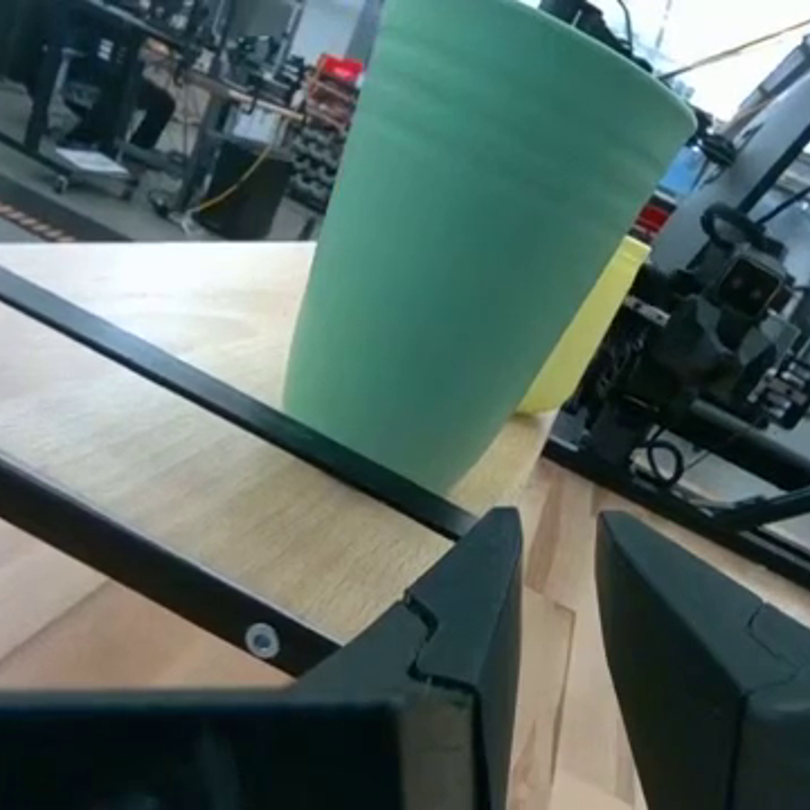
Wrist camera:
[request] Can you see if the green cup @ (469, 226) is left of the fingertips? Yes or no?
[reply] yes
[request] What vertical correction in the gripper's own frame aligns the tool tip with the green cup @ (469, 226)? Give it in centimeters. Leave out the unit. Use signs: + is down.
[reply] -3.8
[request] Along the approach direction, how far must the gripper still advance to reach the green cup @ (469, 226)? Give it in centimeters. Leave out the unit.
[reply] 8.4
